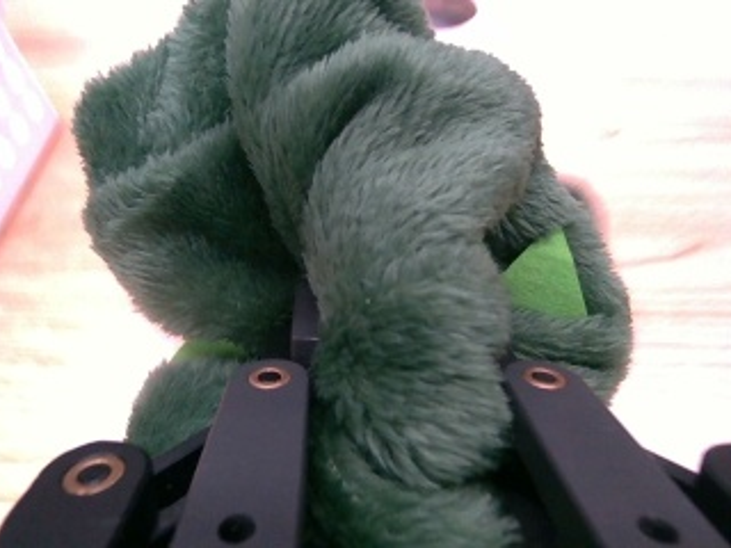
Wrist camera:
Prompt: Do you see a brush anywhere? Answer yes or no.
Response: no

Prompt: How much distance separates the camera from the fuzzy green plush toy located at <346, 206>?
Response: about 80 mm

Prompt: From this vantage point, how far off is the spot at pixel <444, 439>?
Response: about 68 mm

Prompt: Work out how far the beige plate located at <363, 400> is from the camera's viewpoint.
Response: This photo doesn't show any beige plate.

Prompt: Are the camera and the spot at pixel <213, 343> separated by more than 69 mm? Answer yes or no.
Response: yes

